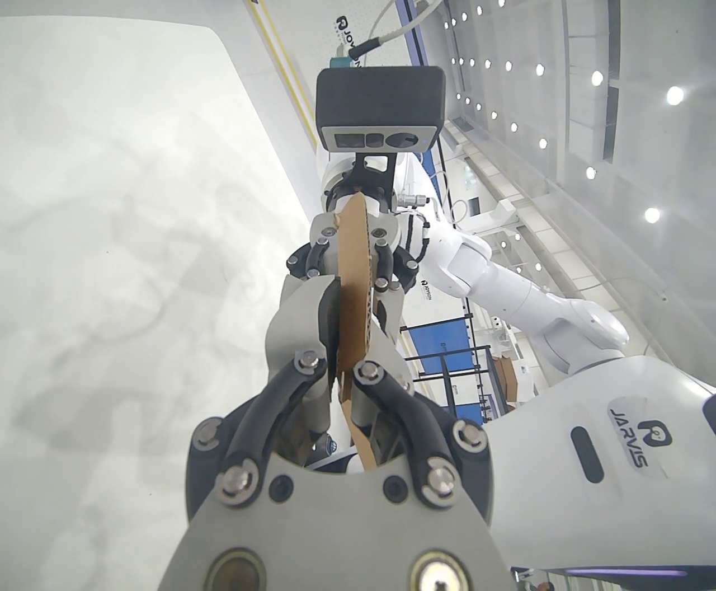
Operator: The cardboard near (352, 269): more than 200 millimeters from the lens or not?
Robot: No.
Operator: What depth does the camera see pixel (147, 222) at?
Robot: 26.6 centimeters.
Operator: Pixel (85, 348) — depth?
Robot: 19.5 centimeters.
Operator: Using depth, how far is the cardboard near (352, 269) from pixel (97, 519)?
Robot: 25.6 centimeters.
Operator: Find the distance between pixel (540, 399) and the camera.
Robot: 42.3 centimeters.
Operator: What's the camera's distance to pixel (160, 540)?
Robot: 20.9 centimeters.
